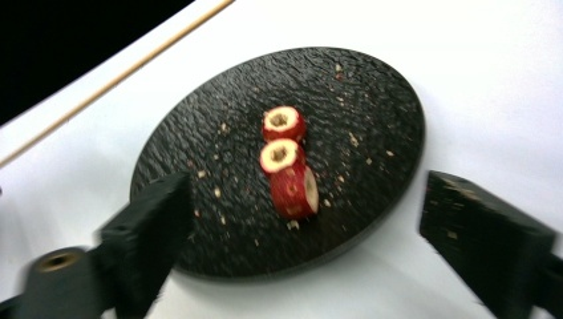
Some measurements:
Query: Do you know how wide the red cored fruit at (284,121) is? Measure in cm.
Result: 2.8 centimeters
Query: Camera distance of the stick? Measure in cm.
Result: 38.9 centimeters
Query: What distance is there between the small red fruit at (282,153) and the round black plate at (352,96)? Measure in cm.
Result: 7.3 centimeters
